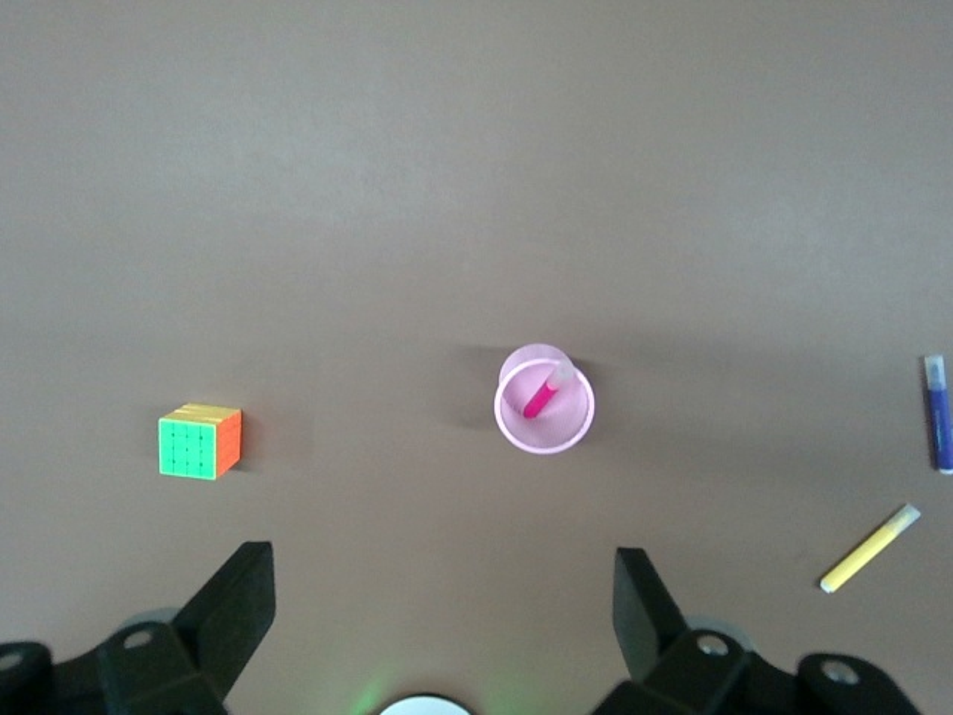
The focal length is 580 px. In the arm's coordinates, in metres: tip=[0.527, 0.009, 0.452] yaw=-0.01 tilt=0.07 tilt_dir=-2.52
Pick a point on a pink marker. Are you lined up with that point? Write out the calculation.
Pink marker: at (563, 371)
Spot straight below the gripper: (496, 366)
Gap right in the picture: about 0.065 m
Gap up in the picture: about 0.007 m
Picture right, in the arm's axes = (cos(yaw), sin(yaw)) = (cos(-0.01), sin(-0.01)) = (1.000, -0.010)
Picture up, in the arm's axes = (-sin(yaw), cos(yaw)) = (0.010, 1.000)
Move = gap right * picture right + gap up * picture up = 0.065 * (1.000, -0.010) + 0.007 * (0.010, 1.000) = (0.065, 0.006) m
Goal = tip + move = (0.527, 0.009) + (0.065, 0.006) = (0.592, 0.015) m
Length of the move = sqrt(0.065^2 + 0.006^2) = 0.065 m
Lined up (within 0.02 m)? 0.065 >= 0.02, so no
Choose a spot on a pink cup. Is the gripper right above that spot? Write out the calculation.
Pink cup: at (563, 420)
Spot straight below the gripper: (496, 366)
Gap right in the picture: about 0.070 m
Gap up in the picture: about -0.051 m
Picture right, in the arm's axes = (cos(yaw), sin(yaw)) = (cos(-0.01), sin(-0.01)) = (1.000, -0.010)
Picture up, in the arm's axes = (-sin(yaw), cos(yaw)) = (0.010, 1.000)
Move = gap right * picture right + gap up * picture up = 0.070 * (1.000, -0.010) + (-0.051) * (0.010, 1.000) = (0.069, -0.052) m
Goal = tip + move = (0.527, 0.009) + (0.069, -0.052) = (0.596, -0.043) m
Length of the move = sqrt(0.069^2 + (-0.052)^2) = 0.086 m
Lined up (within 0.02 m)? 0.086 >= 0.02, so no
